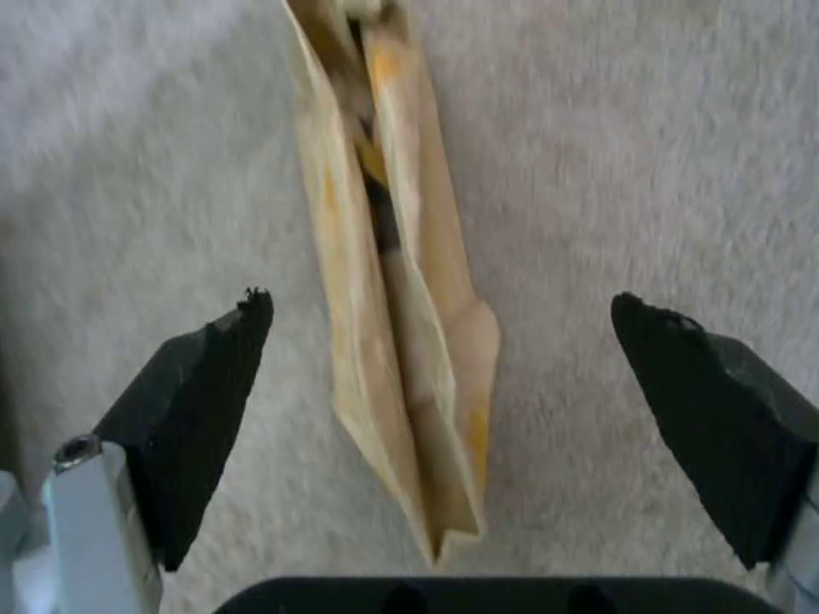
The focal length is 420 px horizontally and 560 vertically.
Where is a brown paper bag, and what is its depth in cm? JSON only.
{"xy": [416, 339], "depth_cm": 16.1}
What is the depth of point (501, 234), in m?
0.203
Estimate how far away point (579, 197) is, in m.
0.198
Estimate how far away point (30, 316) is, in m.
0.250
